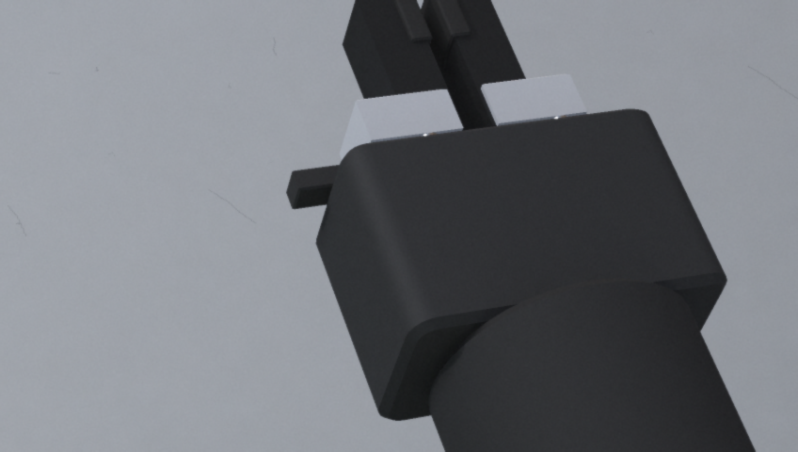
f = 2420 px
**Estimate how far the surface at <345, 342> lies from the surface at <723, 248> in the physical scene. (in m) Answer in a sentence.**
My estimate is 0.27 m.

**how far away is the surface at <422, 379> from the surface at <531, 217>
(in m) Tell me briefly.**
Roughly 0.04 m in a straight line.

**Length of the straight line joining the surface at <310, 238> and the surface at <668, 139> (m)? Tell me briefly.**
Around 0.26 m, point to point.

